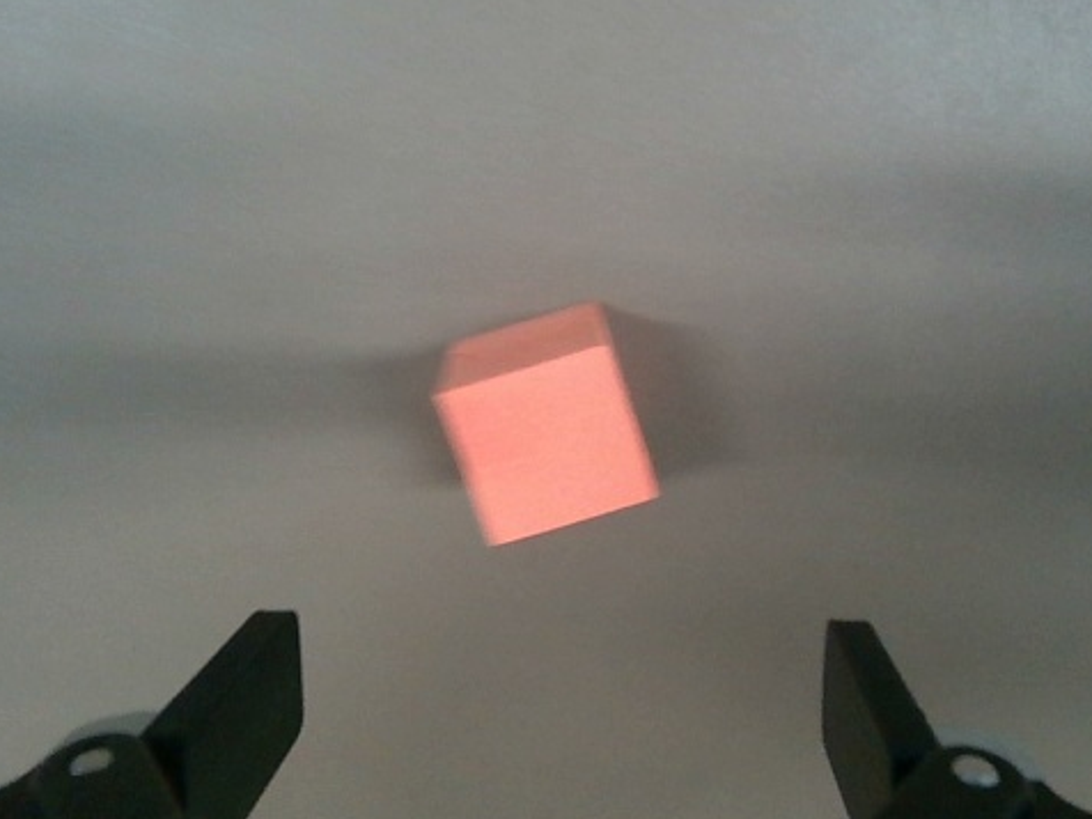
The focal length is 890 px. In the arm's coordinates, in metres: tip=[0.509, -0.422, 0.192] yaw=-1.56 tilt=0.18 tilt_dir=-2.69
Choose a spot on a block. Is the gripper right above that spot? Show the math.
Block: at (547, 427)
Where the gripper would land: (557, 419)
Error right in the picture ≈ -0.004 m
Error up in the picture ≈ -0.003 m
Picture right, in the arm's axes = (cos(yaw), sin(yaw)) = (cos(-1.56), sin(-1.56)) = (0.011, -1.000)
Picture up, in the arm's axes = (-sin(yaw), cos(yaw)) = (1.000, 0.011)
Move = error right × picture right + error up × picture up = -0.004 × (0.011, -1.000) + (-0.003) × (1.000, 0.011) = (-0.003, 0.004) m
Target = tip + move = (0.509, -0.422) + (-0.003, 0.004) = (0.506, -0.418) m
Length of the move = √((-0.003)² + 0.004²) = 0.005 m
Lined up (within 0.02 m)? 0.005 < 0.02, so yes
